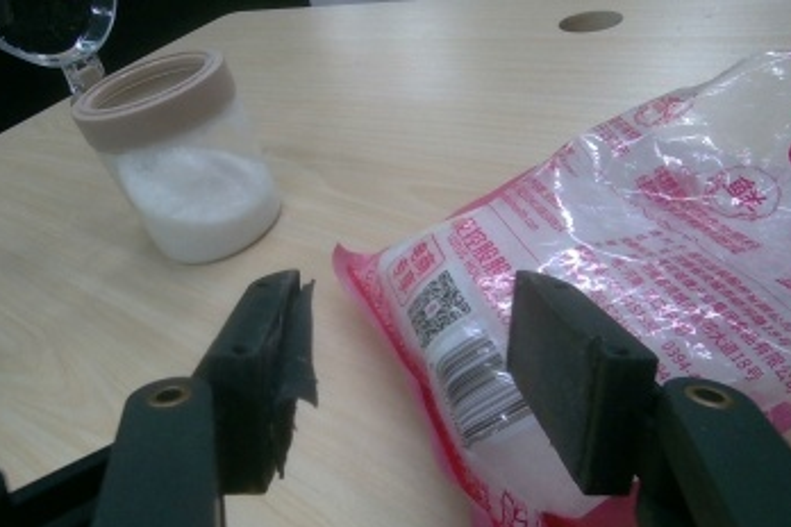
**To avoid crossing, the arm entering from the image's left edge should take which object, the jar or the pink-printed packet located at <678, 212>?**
The jar.

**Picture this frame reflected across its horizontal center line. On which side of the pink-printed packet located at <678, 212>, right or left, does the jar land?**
Left.

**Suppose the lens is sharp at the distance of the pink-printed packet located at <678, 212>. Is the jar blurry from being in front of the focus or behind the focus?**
Behind the focus.

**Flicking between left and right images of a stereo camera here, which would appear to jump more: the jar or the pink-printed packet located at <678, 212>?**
The pink-printed packet.

